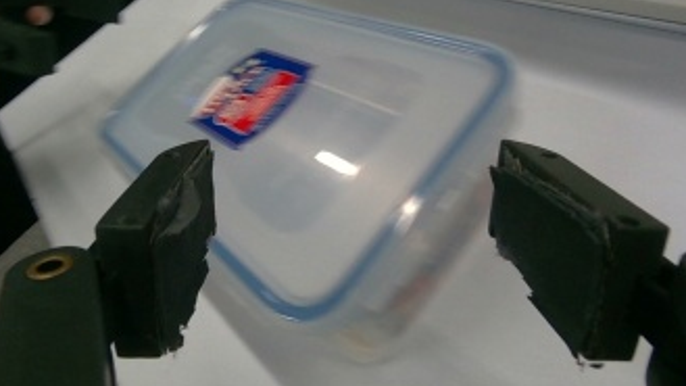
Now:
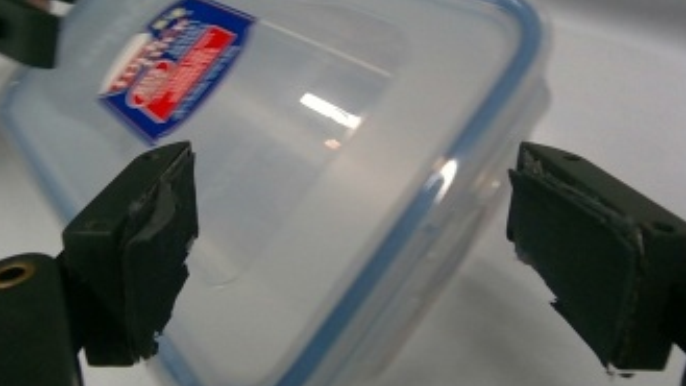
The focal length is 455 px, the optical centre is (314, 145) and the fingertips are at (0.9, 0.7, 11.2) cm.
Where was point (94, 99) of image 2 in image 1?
[187, 121]
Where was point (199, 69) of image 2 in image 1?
[271, 99]
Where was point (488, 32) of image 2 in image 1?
[475, 73]
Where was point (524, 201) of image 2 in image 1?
[504, 198]
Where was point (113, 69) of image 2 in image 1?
[201, 101]
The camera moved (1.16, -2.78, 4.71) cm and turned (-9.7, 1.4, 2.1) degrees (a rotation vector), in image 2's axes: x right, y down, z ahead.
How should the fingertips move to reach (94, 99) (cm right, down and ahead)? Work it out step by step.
Match in image 1: (187, 121)
Lens distortion: small
Without the rotation = (187, 121) rotated by (9.7, -1.4, -2.1) degrees = (170, 47)
Shift in x = 170 - 94 = 76 px
Pixels from centre = 170 - 314 = -144 px
Depth = (focal length * move right - pixels from centre * move ahead) / shift = (455 * 1.16 - (-144) * 4.71) / 76 = (527.8 - (-678.24)) / 76 = 1206.04 / 76 = 15.9 cm
Right of the camera = (x - centre x) * depth / focal length = (94 - 314) * 15.9 / 455 = -7.7 cm
Down from the camera = (y - centre y) * depth / focal length = (99 - 145) * 15.9 / 455 = -1.6 cm
Offset = (right, down, depth) - fingertips = (-7.7, -1.6, 15.9) - (0.9, 0.7, 11.2) = (-8.6, -2.3, 4.7) cm
If I closed now, would that point be between the fingertips? no
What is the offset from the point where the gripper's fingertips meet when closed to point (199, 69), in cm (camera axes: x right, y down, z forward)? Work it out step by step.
Match in image 1: (271, 99)
Lens distortion: small
Without the rotation = (271, 99) rotated by (9.7, -1.4, -2.1) degrees = (255, 21)
Shift in x = 255 - 199 = 56 px
Pixels from centre = 255 - 314 = -59 px
Depth = (focal length * move right - pixels from centre * move ahead) / shift = (455 * 1.16 - (-59) * 4.71) / 56 = (527.8 - (-277.89)) / 56 = 805.69 / 56 = 14.4 cm
Right of the camera = (x - centre x) * depth / focal length = (199 - 314) * 14.4 / 455 = -3.6 cm
Down from the camera = (y - centre y) * depth / focal length = (69 - 145) * 14.4 / 455 = -2.4 cm
Offset = (right, down, depth) - fingertips = (-3.6, -2.4, 14.4) - (0.9, 0.7, 11.2) = (-4.5, -3.1, 3.2) cm
If I closed now, would that point be between the fingertips? no
